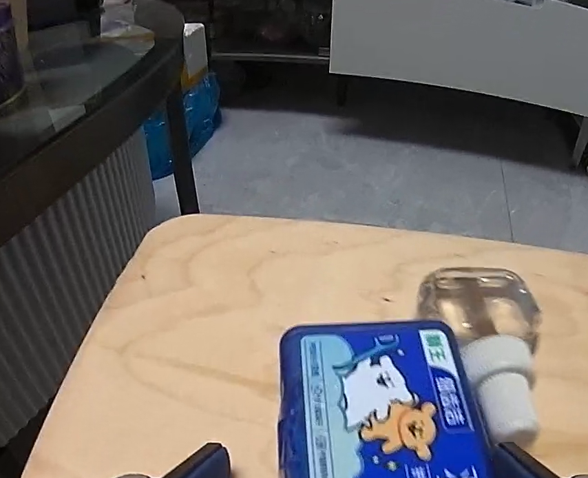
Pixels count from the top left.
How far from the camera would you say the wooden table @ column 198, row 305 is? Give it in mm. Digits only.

219

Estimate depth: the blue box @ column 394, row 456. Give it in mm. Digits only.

124

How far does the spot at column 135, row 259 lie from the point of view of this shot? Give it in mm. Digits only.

245

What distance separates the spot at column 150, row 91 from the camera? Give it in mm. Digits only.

318

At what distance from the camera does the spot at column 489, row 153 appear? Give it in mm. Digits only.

1145

